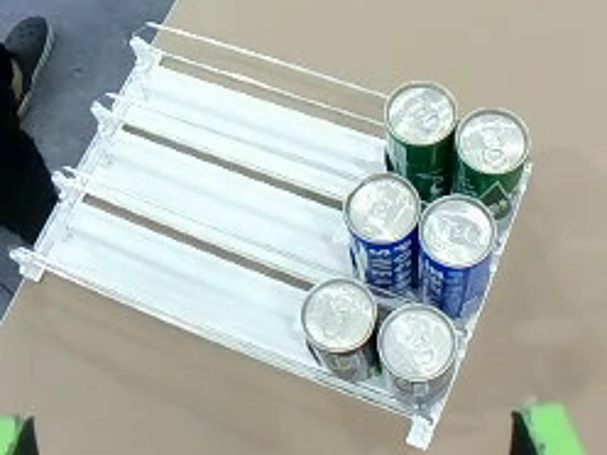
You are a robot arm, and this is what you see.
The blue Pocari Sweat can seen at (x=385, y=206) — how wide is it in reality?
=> 4.4cm.
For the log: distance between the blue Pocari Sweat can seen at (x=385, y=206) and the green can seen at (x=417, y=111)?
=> 7.6cm.
